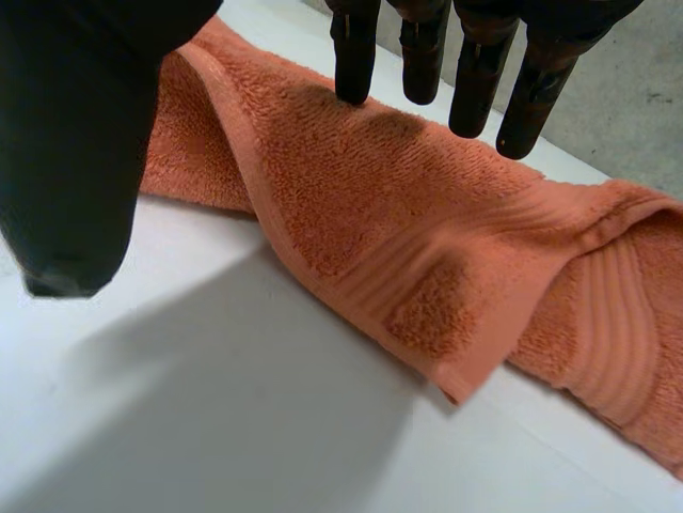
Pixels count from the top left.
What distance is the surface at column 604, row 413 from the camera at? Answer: 0.183 m
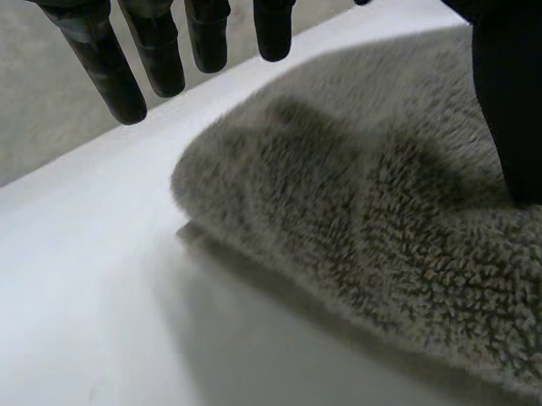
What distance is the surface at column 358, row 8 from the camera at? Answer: 0.734 m
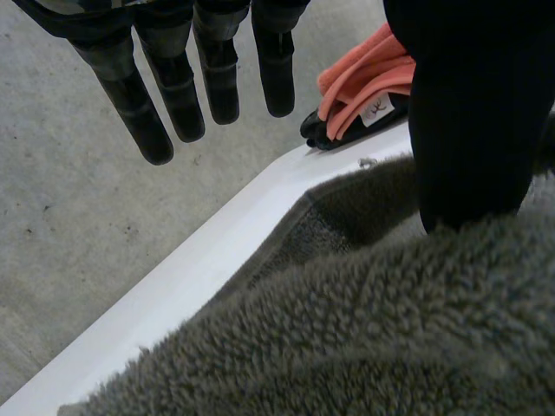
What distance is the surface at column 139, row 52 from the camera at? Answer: 0.657 m
